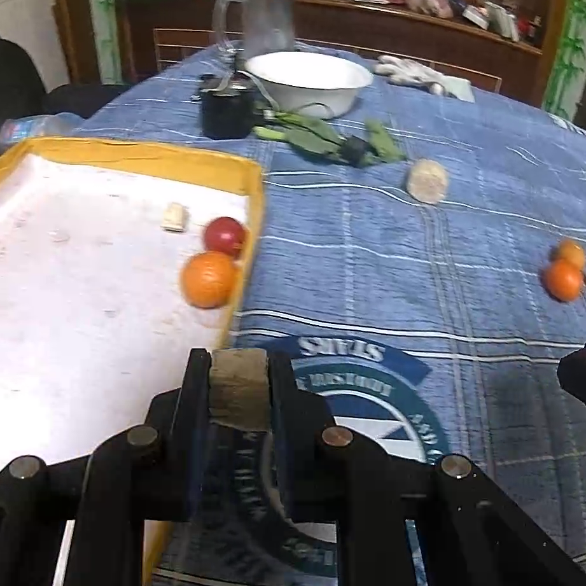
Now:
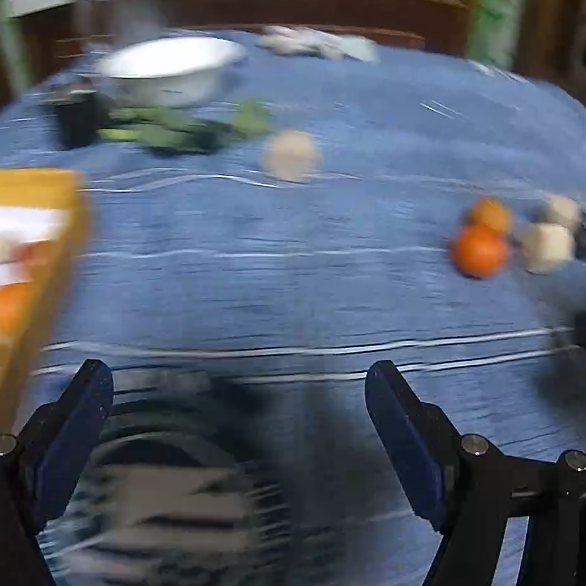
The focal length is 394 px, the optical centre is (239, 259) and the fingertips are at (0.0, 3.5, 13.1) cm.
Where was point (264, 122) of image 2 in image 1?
[397, 147]
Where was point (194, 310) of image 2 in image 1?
[363, 295]
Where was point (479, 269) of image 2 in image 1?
[563, 294]
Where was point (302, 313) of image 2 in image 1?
[445, 308]
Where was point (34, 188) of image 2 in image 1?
[208, 168]
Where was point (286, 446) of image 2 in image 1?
[441, 406]
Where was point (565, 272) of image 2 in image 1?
out of view
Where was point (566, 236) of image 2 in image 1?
out of view
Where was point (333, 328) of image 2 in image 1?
[468, 322]
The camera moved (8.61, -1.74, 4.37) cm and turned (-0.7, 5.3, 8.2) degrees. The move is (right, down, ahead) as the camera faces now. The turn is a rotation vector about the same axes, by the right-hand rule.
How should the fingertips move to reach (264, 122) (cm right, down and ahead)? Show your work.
Same point in image 1: (397, 147)
Lens distortion: too large to triangulate
Estimated depth ≈ 34.4 cm
Right of the camera ≈ 2.3 cm
Down from the camera ≈ -12.6 cm
From the fingertips = (right, down, depth) - fingertips = (2.3, -12.6, 34.4) - (0.0, 3.5, 13.1) = (2.3, -16.1, 21.3) cm
Would the fingertips close on that exact spot? no
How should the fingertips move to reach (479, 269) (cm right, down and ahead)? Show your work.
Same point in image 1: (563, 294)
Lens distortion: too large to triangulate
Estimated depth ≈ 20.8 cm
Right of the camera ≈ 14.6 cm
Down from the camera ≈ 0.6 cm
From the fingertips = (right, down, depth) - fingertips = (14.6, 0.6, 20.8) - (0.0, 3.5, 13.1) = (14.6, -2.9, 7.7) cm
Would the fingertips close on that exact spot? no
